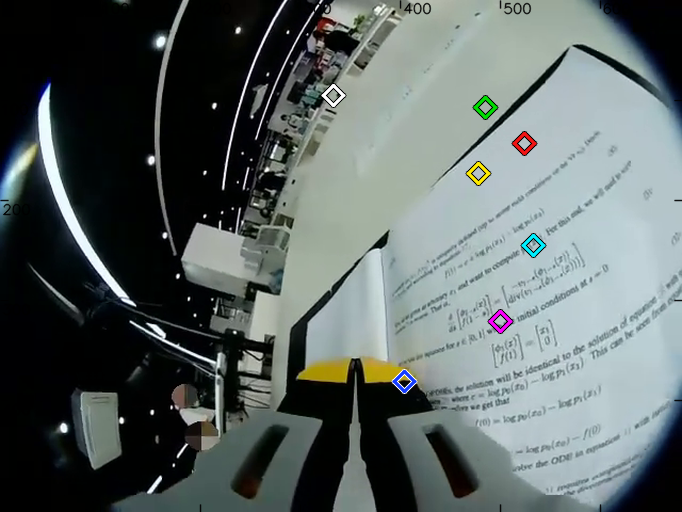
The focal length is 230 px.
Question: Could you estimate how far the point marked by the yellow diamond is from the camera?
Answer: Approximately 84mm

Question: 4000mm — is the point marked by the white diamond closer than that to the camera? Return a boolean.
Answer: True

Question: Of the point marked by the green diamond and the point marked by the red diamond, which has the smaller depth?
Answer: The point marked by the red diamond

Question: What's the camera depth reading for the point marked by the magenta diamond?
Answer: Approximately 61mm

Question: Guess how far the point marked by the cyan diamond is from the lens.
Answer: Approximately 56mm

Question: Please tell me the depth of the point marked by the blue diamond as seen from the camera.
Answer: Approximately 82mm

